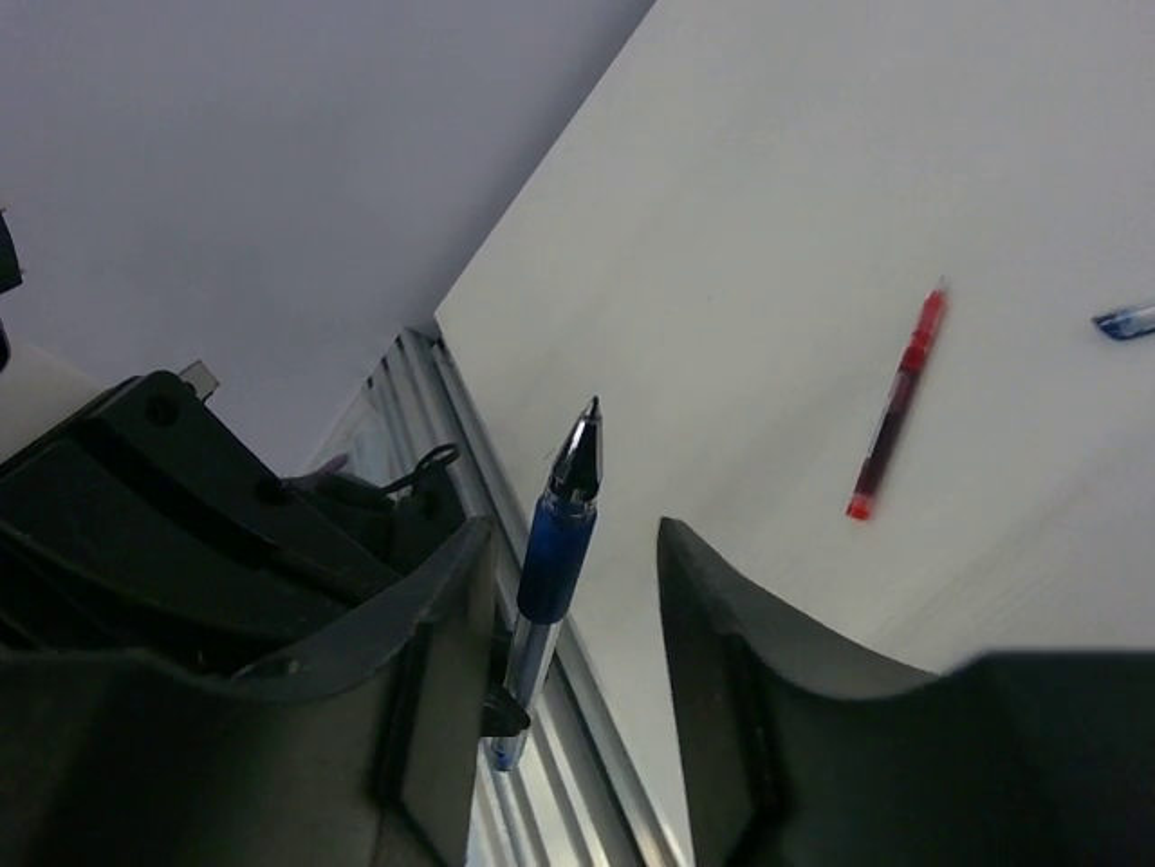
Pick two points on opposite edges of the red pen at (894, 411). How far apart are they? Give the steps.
Physical size ≈ 12.2 cm
Opposite edges: (856, 517), (943, 281)
Size in pixels = sqrt((943 - 856)^2 + (517 - 281)^2) = 252 px
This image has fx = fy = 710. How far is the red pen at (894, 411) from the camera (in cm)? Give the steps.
Distance from the camera = focal length * physical size / size in pixels = 710 * 12.2 / 252 = 34.4 cm
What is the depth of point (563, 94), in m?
0.67
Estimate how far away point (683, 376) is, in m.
0.44
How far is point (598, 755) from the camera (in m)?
0.40
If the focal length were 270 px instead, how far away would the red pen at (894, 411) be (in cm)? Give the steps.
Distance from the camera = focal length * physical size / size in pixels = 270 * 12.2 / 252 = 13.1 cm
